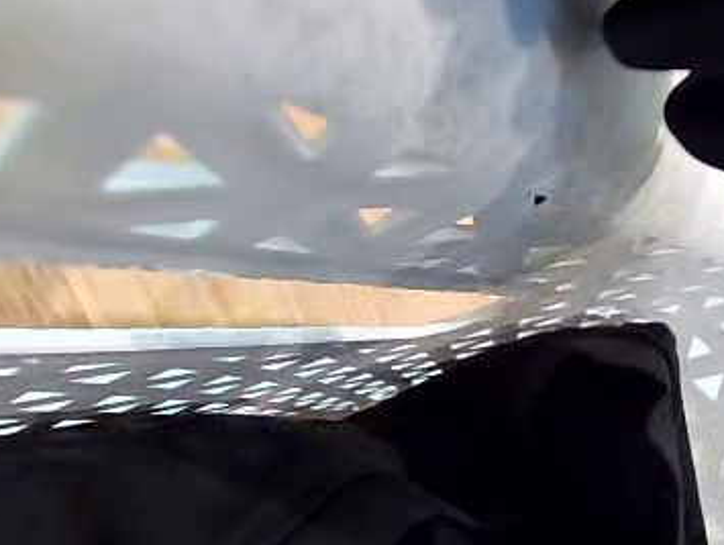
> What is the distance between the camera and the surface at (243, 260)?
6.7 cm.
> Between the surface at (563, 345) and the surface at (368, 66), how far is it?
11.4 cm.
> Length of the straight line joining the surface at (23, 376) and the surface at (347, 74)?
5.2 cm.
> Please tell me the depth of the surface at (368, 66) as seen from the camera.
5.8 cm.
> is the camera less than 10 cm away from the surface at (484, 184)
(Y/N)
Y.
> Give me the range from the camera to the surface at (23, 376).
7.8 cm.
